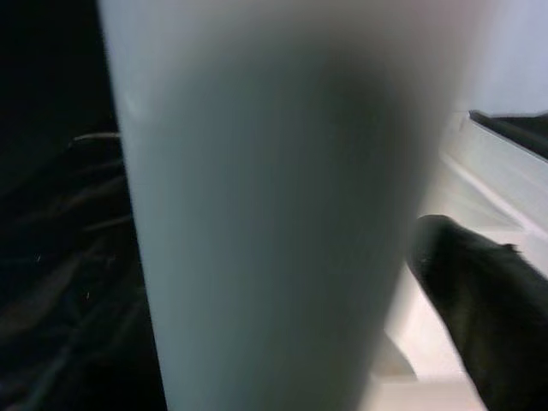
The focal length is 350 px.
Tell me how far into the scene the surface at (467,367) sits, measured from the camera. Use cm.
around 7.8 cm
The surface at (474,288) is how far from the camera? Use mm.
around 78 mm
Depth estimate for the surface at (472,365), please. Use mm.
around 74 mm
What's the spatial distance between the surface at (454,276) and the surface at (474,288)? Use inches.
around 0.2 in
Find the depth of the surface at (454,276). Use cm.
around 7.9 cm
